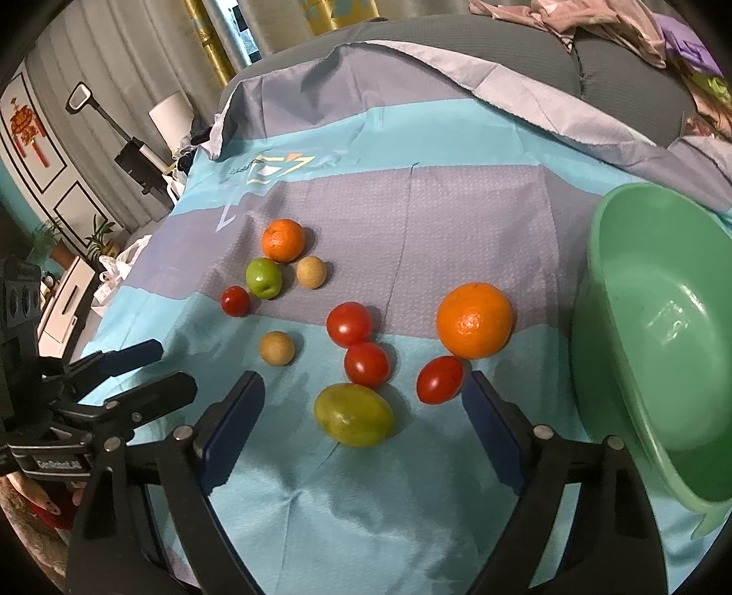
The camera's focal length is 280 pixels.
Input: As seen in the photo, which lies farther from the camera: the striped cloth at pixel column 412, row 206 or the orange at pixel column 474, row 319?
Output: The striped cloth
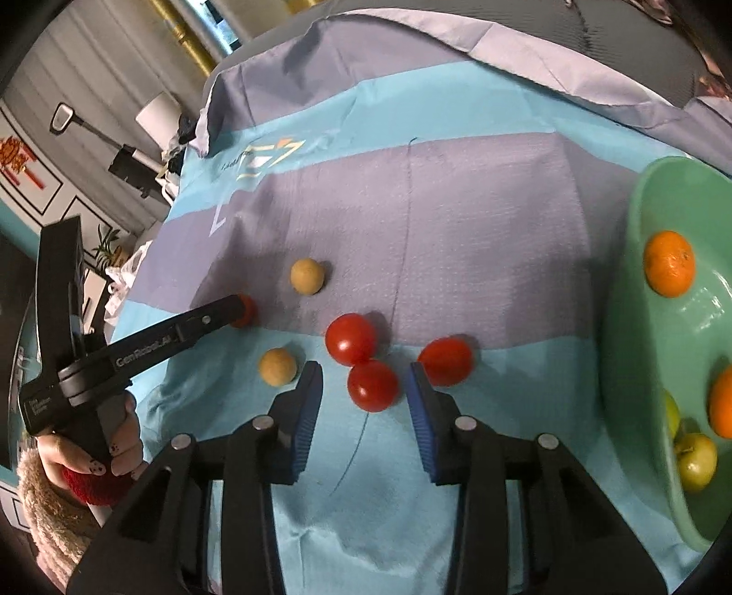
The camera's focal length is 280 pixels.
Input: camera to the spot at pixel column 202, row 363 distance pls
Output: 21.2 cm
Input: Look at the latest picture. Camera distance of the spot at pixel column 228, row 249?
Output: 24.2 cm
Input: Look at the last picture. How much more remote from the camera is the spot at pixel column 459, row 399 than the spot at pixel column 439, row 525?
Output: 4.5 cm
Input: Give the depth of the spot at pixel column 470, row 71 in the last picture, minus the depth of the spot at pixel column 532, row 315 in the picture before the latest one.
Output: 13.0 cm
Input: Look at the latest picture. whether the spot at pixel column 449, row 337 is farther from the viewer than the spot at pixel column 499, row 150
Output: No
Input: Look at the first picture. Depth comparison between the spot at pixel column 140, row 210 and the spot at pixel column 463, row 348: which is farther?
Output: The spot at pixel column 140, row 210
